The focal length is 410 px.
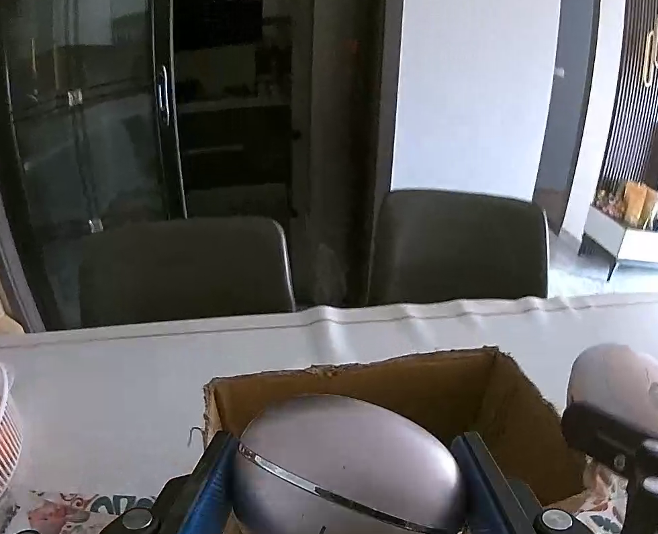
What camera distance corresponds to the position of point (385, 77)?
48.31 inches

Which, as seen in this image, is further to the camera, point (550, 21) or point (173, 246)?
point (550, 21)

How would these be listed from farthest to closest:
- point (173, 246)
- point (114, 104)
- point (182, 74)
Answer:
point (182, 74), point (114, 104), point (173, 246)

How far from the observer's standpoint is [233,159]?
2550 millimetres

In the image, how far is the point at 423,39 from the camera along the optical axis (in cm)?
117.4

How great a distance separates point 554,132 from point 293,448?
384.6cm

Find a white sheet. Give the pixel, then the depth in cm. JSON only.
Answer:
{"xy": [116, 382], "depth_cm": 47.5}

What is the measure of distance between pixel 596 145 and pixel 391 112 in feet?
6.40

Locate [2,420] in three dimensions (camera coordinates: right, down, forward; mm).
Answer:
(-364, 148, 325)

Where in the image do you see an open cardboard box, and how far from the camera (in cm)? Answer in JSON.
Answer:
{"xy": [526, 409], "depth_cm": 27.7}

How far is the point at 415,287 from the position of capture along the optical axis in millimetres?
802

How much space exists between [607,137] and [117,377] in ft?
9.54

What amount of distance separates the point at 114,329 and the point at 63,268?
1211 mm

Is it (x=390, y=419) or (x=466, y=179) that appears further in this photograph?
(x=466, y=179)

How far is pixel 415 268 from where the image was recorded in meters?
0.80

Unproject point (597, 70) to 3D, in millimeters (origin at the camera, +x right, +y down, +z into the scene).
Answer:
(1788, -1445, 2169)

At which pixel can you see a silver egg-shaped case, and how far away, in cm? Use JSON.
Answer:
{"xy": [348, 503], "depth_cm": 7.9}

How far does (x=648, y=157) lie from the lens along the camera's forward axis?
2.24m

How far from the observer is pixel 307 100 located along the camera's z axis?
4.792ft

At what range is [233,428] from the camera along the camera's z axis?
0.970ft
